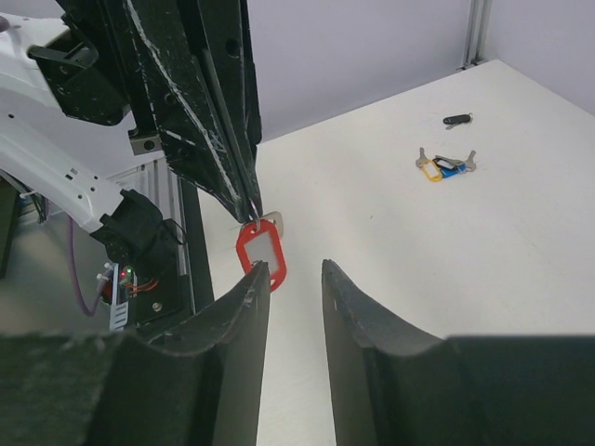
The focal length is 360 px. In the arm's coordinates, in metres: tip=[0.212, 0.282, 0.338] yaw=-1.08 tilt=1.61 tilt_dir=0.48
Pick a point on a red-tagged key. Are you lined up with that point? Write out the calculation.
Red-tagged key: at (261, 253)
Where the gripper would land, going straight down: (358, 440)
Error right in the picture ≈ -0.016 m
Error up in the picture ≈ 0.014 m
Picture right, in the arm's axes = (cos(yaw), sin(yaw)) = (cos(-1.08), sin(-1.08)) = (0.471, -0.882)
Picture up, in the arm's axes = (-sin(yaw), cos(yaw)) = (0.882, 0.471)
Move = error right × picture right + error up × picture up = -0.016 × (0.471, -0.882) + 0.014 × (0.882, 0.471) = (0.005, 0.021) m
Goal = tip + move = (0.212, 0.282) + (0.005, 0.021) = (0.217, 0.303) m
Length of the move = √(0.005² + 0.021²) = 0.022 m
Lined up (within 0.02 m)? 0.022 ≥ 0.02, so no
